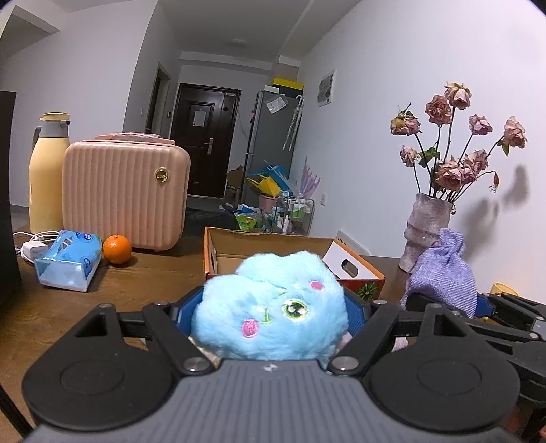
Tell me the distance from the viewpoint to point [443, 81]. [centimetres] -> 78.9 centimetres
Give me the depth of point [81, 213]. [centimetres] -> 45.6 centimetres
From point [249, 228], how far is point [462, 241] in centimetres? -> 250.7 centimetres
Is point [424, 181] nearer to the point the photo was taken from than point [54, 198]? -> no
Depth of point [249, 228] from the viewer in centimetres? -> 267.1 centimetres
